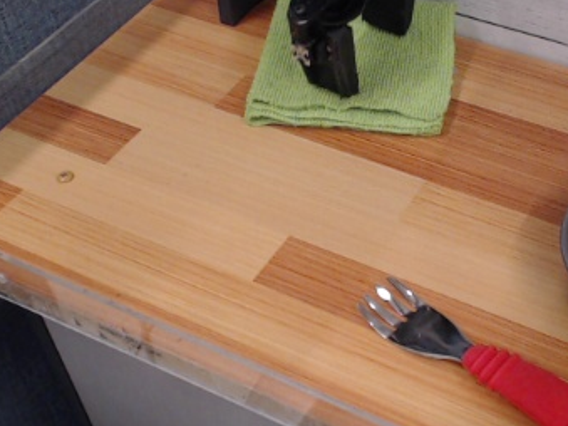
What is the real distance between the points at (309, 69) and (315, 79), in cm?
0.9
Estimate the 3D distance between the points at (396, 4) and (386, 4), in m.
0.007
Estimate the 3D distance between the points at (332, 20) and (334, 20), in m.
0.001
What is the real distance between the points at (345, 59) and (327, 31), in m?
0.021
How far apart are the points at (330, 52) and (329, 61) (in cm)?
0.7
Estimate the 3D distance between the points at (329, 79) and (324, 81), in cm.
0.4
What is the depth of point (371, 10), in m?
0.556
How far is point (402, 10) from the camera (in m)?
0.543
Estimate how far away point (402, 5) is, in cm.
54.0
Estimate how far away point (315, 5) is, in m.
0.472
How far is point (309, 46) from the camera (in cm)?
48.2
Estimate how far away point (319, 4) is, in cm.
47.3
